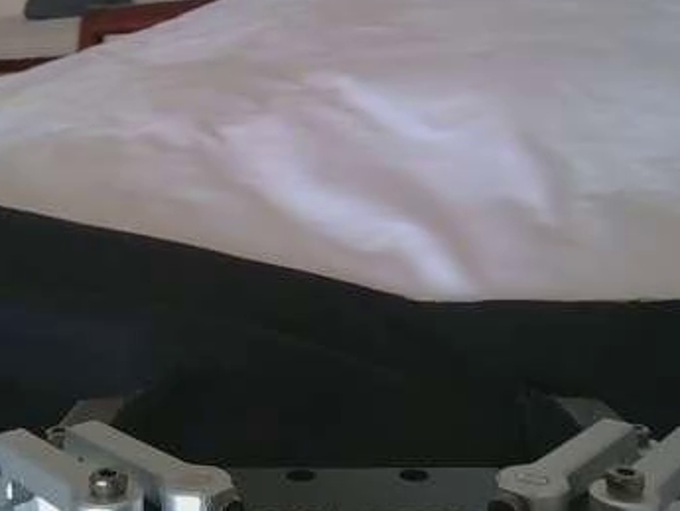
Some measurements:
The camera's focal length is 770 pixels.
[request] At what distance from the camera does the spot at pixel (623, 158) appear, in cm?
[reply] Roughly 38.2 cm.
[request] What distance separates the spot at pixel (596, 119) from the camera, in cm?
[reply] Roughly 42.4 cm.
[request] How long would a straight line from the spot at pixel (596, 119) to the spot at pixel (525, 316) be, in cm?
[reply] Roughly 21.2 cm.
[request] For this image, is the camera closer to the spot at pixel (69, 85) or not, when compared with the spot at pixel (525, 316)? Reply YES or NO.
[reply] NO.
[request] Quick one: depth of the spot at pixel (568, 154), in cm?
[reply] Roughly 38.9 cm.
[request] I wonder if the spot at pixel (442, 267) is further away from the camera than the spot at pixel (432, 178). Reply YES or NO.
[reply] NO.
[request] I want to know how far the spot at pixel (69, 85) is from the spot at pixel (623, 158). Answer in cm.
[reply] Roughly 43.2 cm.
